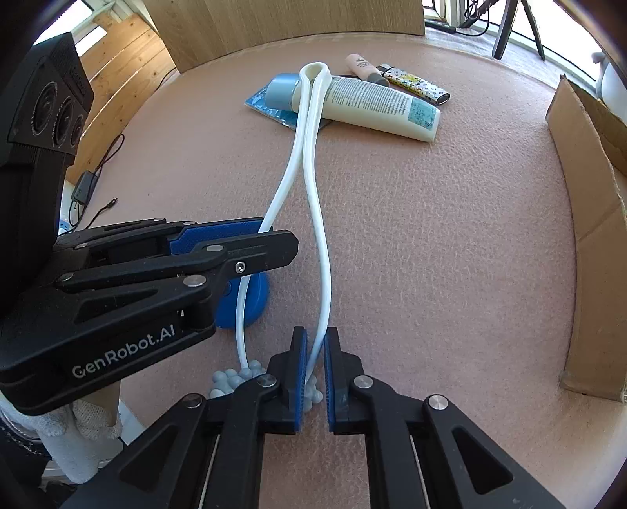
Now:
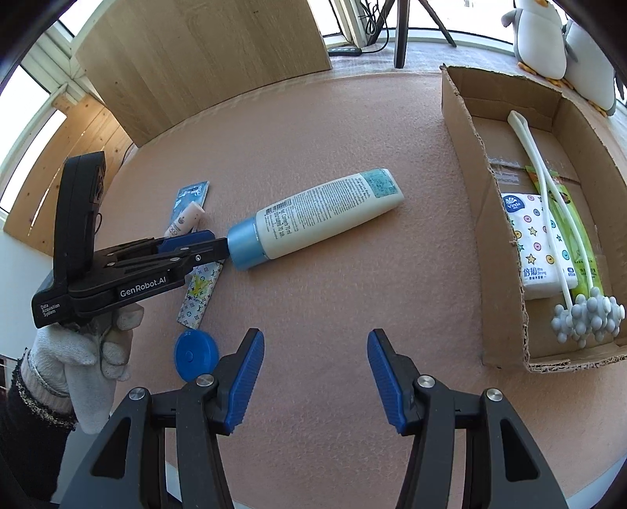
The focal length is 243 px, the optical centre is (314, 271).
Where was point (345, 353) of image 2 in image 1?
[444, 353]
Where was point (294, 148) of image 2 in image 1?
hidden
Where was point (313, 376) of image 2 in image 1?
[399, 377]
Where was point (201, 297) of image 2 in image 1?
hidden
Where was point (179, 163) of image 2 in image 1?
[232, 86]
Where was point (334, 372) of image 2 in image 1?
[426, 375]
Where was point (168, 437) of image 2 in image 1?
hidden
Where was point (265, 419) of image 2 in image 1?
[315, 424]
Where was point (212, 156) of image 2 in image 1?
hidden
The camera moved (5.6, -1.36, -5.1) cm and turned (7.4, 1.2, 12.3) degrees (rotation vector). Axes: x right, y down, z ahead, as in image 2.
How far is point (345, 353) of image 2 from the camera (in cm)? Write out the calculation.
In image 1: (444, 353)
Lens distortion: too large to triangulate
Depth: about 15.8 cm
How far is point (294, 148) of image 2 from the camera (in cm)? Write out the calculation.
In image 1: hidden, so can't triangulate
Depth: about 24.1 cm
